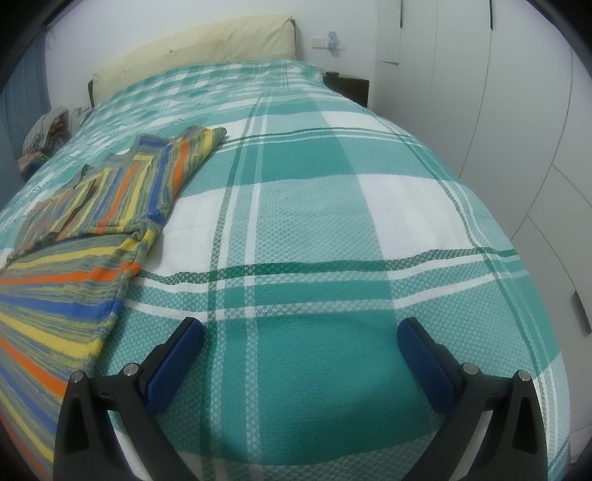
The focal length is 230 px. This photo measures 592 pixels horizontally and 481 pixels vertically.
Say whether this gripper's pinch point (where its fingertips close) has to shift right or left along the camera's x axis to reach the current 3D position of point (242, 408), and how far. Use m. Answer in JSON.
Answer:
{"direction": "left", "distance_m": 0.023}

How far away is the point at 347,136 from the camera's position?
210 mm

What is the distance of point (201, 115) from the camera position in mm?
328

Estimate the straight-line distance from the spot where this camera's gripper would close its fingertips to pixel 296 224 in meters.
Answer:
0.06

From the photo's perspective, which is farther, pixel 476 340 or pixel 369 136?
pixel 369 136

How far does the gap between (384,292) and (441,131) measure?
3.812 feet

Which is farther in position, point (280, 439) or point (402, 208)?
point (402, 208)

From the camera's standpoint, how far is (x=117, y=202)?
166 mm

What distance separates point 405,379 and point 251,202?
0.452 ft

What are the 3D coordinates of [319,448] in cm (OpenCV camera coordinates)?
(0.8, 7.4, 6.3)

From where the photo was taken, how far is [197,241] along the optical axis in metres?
0.13

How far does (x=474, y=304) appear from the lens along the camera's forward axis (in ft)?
0.30

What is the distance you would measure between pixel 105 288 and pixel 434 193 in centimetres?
24.2

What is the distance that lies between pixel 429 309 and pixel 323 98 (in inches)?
15.05

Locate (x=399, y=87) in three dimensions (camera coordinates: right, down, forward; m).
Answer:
(0.649, -1.078, 1.063)

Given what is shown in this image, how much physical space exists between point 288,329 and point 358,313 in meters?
0.03

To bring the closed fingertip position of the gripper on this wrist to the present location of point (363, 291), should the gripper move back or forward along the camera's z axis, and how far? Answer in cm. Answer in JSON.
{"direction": "back", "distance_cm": 2.5}

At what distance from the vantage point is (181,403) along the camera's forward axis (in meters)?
0.07

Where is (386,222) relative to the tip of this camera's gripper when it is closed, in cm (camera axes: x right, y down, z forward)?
(5.3, -5.7, 0.3)

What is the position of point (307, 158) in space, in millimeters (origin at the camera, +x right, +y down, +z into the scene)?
(8, -83, 183)

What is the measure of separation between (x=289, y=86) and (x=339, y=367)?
78.4 centimetres

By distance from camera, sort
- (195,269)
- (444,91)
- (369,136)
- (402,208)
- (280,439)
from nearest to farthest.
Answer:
(280,439)
(195,269)
(402,208)
(369,136)
(444,91)

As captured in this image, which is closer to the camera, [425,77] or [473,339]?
[473,339]

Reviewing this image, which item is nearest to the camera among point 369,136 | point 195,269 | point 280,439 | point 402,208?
point 280,439

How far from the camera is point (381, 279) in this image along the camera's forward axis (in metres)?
0.11

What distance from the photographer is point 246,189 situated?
160 mm

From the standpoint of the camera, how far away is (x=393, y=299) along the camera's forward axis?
0.10 metres
